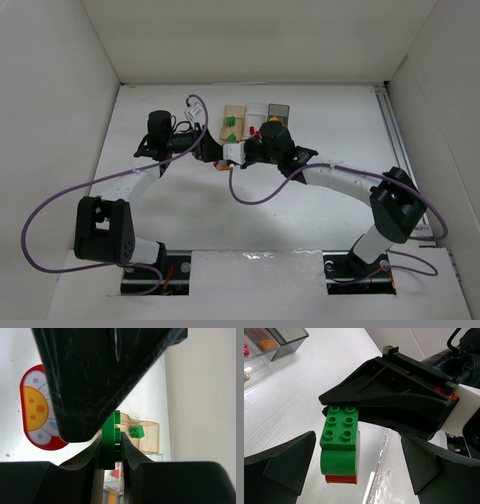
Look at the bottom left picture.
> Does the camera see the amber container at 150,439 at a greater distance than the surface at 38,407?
Yes
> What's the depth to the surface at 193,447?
About 511 mm.
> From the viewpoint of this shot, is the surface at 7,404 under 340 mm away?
Yes
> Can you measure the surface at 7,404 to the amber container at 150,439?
Looks like 332 mm.
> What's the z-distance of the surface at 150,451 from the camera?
396 mm from the camera.
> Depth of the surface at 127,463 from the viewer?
Approximately 73 mm.
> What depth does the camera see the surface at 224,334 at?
Maybe 467 mm.
